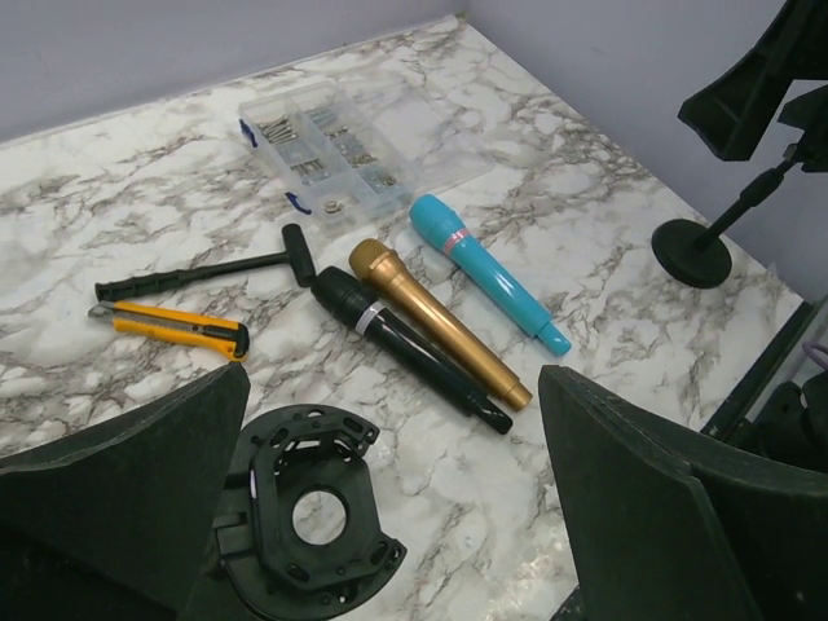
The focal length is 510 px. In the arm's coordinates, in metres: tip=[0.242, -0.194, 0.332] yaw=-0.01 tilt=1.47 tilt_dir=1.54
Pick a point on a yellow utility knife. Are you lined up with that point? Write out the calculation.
Yellow utility knife: at (162, 324)
Where the gripper would land if lowered straight down: (347, 513)
Error right in the image ≈ -0.174 m
Error up in the image ≈ 0.185 m
Image right, in the arm's axes = (cos(yaw), sin(yaw)) = (cos(-0.01), sin(-0.01)) = (1.000, -0.010)
Image up, in the arm's axes = (-sin(yaw), cos(yaw)) = (0.010, 1.000)
Move = error right * image right + error up * image up = -0.174 * (1.000, -0.010) + 0.185 * (0.010, 1.000) = (-0.172, 0.187) m
Goal = tip + move = (0.242, -0.194) + (-0.172, 0.187) = (0.070, -0.007) m
Length of the move = sqrt((-0.172)^2 + 0.187^2) = 0.254 m
Lined up (within 0.02 m)? 0.254 >= 0.02, so no
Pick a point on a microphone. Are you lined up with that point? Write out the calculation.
Microphone: at (346, 298)
Where the gripper would land if lowered straight down: (347, 513)
Error right in the image ≈ -0.010 m
Error up in the image ≈ 0.221 m
Image right, in the arm's axes = (cos(yaw), sin(yaw)) = (cos(-0.01), sin(-0.01)) = (1.000, -0.010)
Image up, in the arm's axes = (-sin(yaw), cos(yaw)) = (0.010, 1.000)
Move = error right * image right + error up * image up = -0.010 * (1.000, -0.010) + 0.221 * (0.010, 1.000) = (-0.008, 0.221) m
Goal = tip + move = (0.242, -0.194) + (-0.008, 0.221) = (0.234, 0.027) m
Length of the move = sqrt((-0.008)^2 + 0.221^2) = 0.221 m
Lined up (within 0.02 m)? 0.221 >= 0.02, so no
